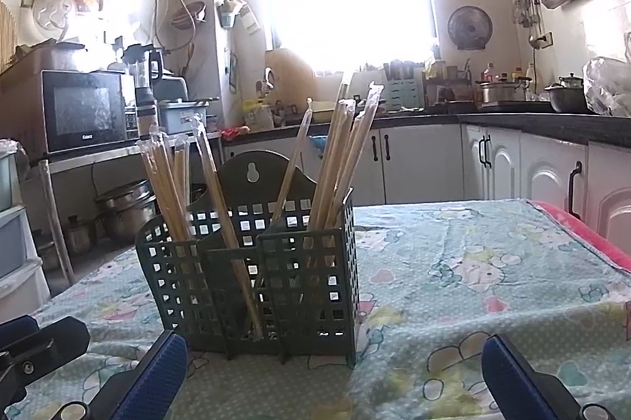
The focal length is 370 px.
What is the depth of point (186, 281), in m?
0.278
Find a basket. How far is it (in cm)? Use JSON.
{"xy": [302, 272], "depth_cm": 26.0}
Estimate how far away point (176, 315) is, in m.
0.292
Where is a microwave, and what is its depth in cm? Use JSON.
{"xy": [61, 111], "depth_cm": 82.3}
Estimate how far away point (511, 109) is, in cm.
119.3
